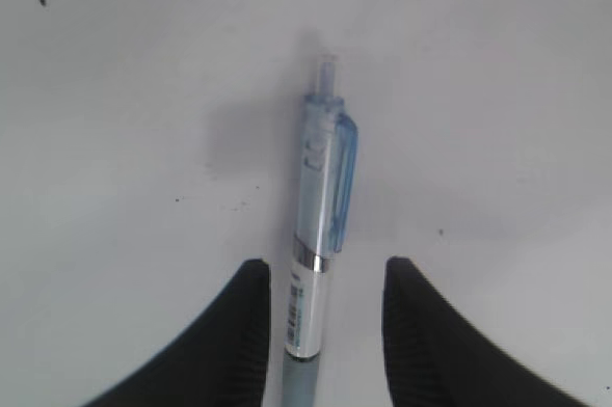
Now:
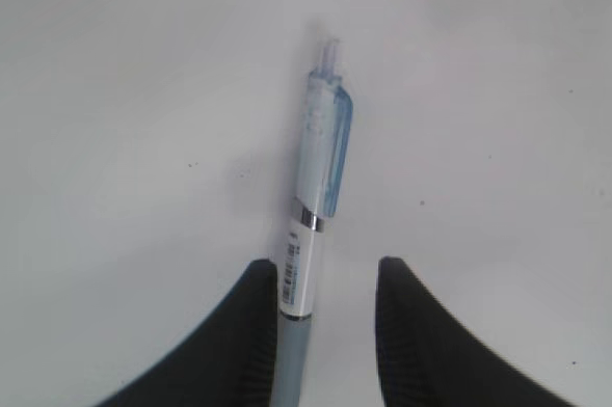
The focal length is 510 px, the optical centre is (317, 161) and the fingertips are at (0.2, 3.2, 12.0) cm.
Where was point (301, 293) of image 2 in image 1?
[307, 335]
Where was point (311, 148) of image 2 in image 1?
[310, 186]
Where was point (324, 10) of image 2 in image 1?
[319, 21]
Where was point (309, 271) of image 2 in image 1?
[314, 312]
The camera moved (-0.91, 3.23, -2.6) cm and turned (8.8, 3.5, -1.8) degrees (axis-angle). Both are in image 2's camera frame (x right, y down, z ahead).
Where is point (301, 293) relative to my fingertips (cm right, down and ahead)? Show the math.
Same point in image 1: (307, 335)
Lens distortion: small
With the camera's turn undone = (307, 335) rotated by (-8.8, -3.5, 1.8) degrees = (267, 428)
Disparity in y = 428 − 293 = 135 px
Pixels from centre = 428 − 161 = 267 px
Depth = (focal length × move down − pixels from centre × move ahead) / disparity = (510 × 3.23 − 267 × (-2.6)) / 135 = (1647.3 − (-694.2)) / 135 = 2341.5 / 135 = 17.3 cm
Right of the camera = (x − centre x) × depth / focal length = (301 − 317) × 17.3 / 510 = -0.5 cm
Down from the camera = (y − centre y) × depth / focal length = (293 − 161) × 17.3 / 510 = 4.5 cm
From the fingertips = (right, down, depth) − fingertips = (-0.5, 4.5, 17.3) − (0.2, 3.2, 12.0) = (-0.7, 1.3, 5.3) cm
Between the fingers? no
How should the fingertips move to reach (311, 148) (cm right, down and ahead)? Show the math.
Same point in image 1: (310, 186)
Lens distortion: small
With the camera's turn undone = (310, 186) rotated by (-8.8, -3.5, 1.8) degrees = (276, 265)
Disparity in y = 265 − 148 = 117 px
Pixels from centre = 265 − 161 = 104 px
Depth = (focal length × move down − pixels from centre × move ahead) / disparity = (510 × 3.23 − 104 × (-2.6)) / 117 = (1647.3 − (-270.4)) / 117 = 1917.7 / 117 = 16.4 cm
Right of the camera = (x − centre x) × depth / focal length = (311 − 317) × 16.4 / 510 = -0.2 cm
Down from the camera = (y − centre y) × depth / focal length = (148 − 161) × 16.4 / 510 = -0.4 cm
From the fingertips = (right, down, depth) − fingertips = (-0.2, -0.4, 16.4) − (0.2, 3.2, 12.0) = (-0.4, -3.6, 4.4) cm
Between the fingers? no
